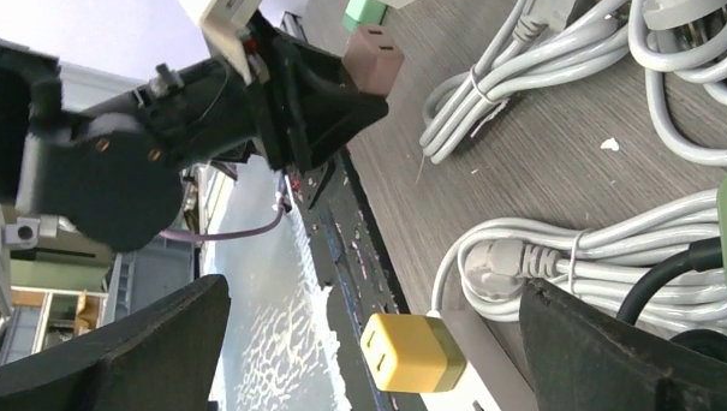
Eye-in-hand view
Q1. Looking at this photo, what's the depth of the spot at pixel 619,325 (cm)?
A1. 10.0 centimeters

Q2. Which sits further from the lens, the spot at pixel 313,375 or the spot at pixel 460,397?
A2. the spot at pixel 313,375

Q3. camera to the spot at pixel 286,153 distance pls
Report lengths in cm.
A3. 35.0 centimeters

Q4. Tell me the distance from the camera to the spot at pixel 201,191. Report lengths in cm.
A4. 132.6 centimeters

